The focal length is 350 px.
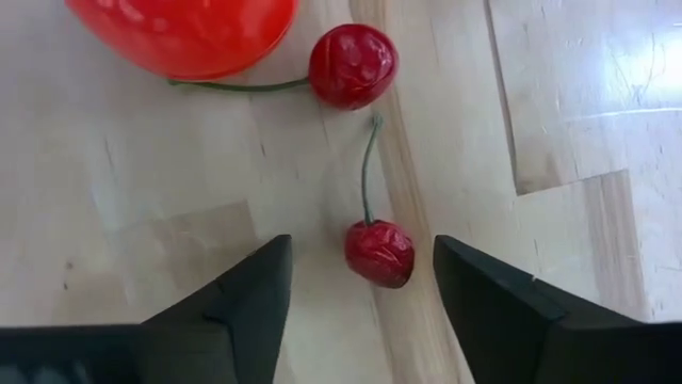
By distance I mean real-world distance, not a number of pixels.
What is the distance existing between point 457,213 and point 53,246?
0.405ft

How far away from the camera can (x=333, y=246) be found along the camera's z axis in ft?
0.363

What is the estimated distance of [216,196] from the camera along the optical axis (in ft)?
0.344

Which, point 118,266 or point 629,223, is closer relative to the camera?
point 118,266

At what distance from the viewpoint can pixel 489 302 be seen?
0.077 metres

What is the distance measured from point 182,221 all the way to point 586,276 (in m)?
0.139

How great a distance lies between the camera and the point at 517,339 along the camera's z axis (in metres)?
0.068

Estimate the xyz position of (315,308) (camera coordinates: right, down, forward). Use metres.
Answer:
(-0.008, 0.038, 0.112)

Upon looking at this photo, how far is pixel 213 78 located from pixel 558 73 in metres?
0.110

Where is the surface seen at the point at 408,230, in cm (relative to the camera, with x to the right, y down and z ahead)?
(2.2, 1.3, 11.3)

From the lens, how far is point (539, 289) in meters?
0.070

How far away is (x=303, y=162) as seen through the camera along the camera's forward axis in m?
0.107

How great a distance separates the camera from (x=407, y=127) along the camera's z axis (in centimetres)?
11.1

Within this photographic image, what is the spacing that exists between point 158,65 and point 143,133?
1.41 inches

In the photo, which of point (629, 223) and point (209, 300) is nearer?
point (209, 300)

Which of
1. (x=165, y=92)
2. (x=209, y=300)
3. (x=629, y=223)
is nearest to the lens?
(x=209, y=300)

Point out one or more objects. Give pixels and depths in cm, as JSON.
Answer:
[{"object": "red fruit", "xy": [182, 33], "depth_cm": 6.7}]

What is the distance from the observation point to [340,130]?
0.354 ft
